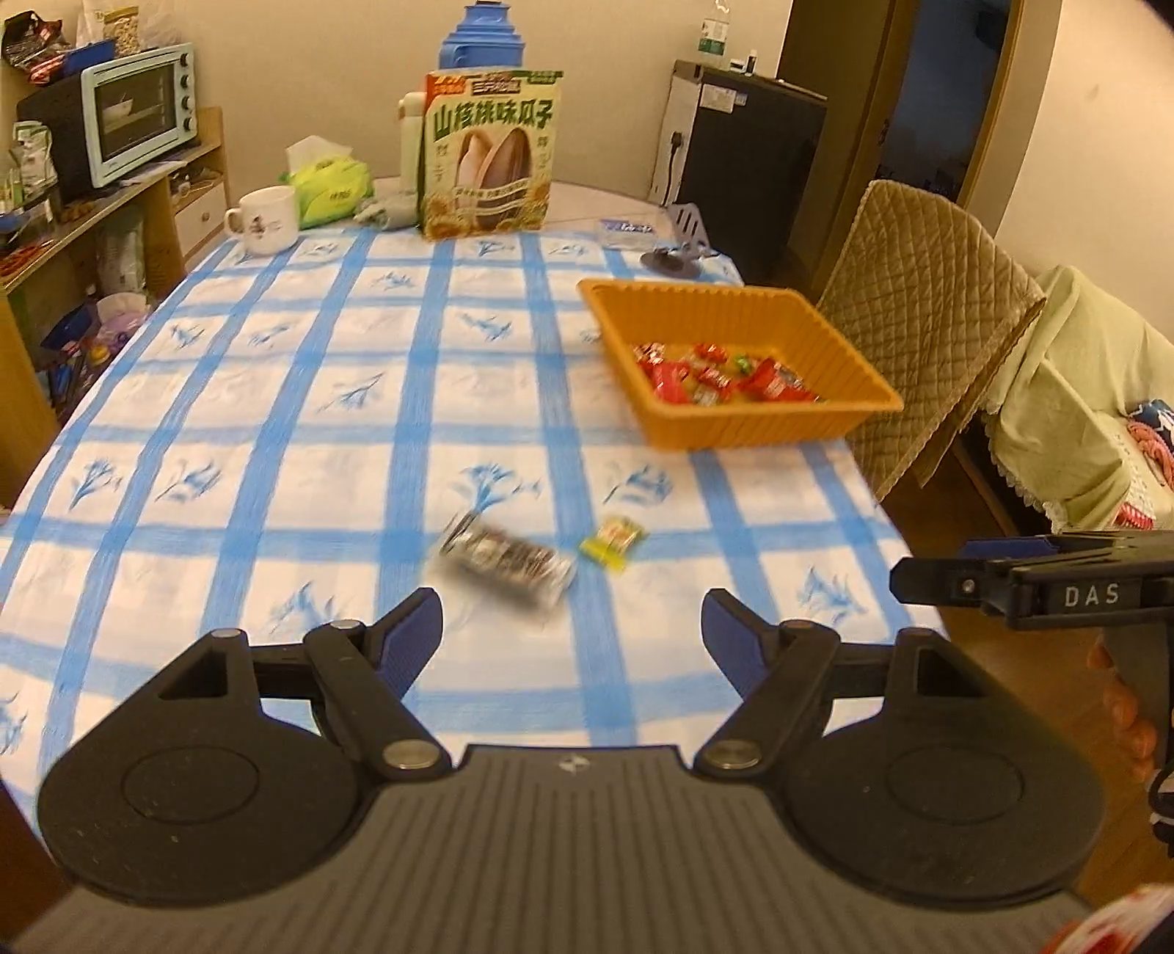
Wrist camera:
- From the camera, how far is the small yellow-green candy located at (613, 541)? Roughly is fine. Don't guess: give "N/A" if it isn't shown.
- 0.37m.
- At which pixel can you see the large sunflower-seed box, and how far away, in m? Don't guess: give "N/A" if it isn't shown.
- (489, 155), 0.66m
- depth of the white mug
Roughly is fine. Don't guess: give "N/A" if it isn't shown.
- 0.62m from the camera.
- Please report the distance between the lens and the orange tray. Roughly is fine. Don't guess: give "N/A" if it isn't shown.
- 0.50m from the camera.
